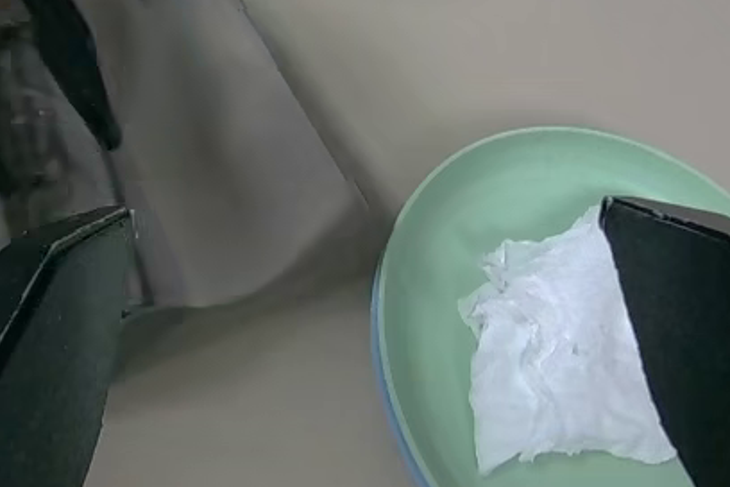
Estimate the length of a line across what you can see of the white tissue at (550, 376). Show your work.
Actual span ~ 8.0 cm
Endpoints: (508, 241), (574, 452)
Span in pixels = sqrt((574 - 508)**2 + (452 - 241)**2) = 221 px
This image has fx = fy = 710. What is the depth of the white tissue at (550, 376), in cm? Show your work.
Distance from the camera = focal length * actual span / span in pixels = 710 * 8.0 / 221 = 25.7 cm
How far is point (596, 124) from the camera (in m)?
0.358
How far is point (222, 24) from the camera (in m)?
0.311
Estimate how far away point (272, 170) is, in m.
0.280
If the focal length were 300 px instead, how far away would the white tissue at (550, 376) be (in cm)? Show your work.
Distance from the camera = focal length * actual span / span in pixels = 300 * 8.0 / 221 = 10.9 cm
